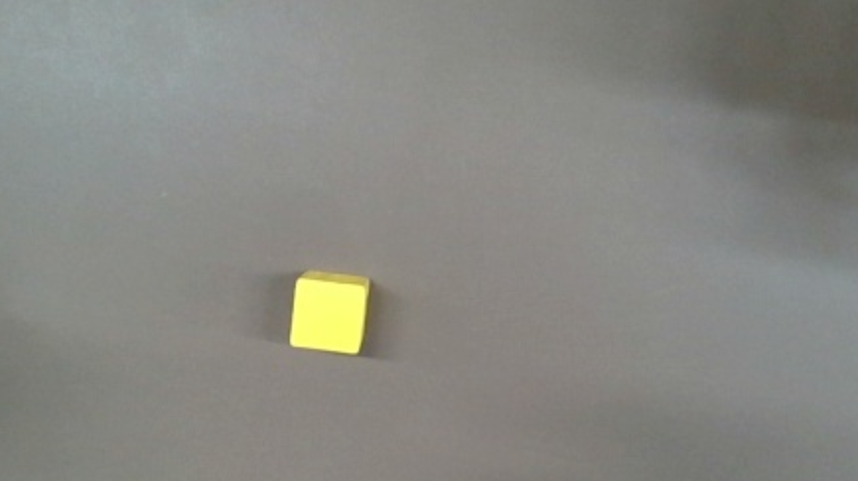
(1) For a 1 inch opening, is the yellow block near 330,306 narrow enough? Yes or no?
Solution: No.
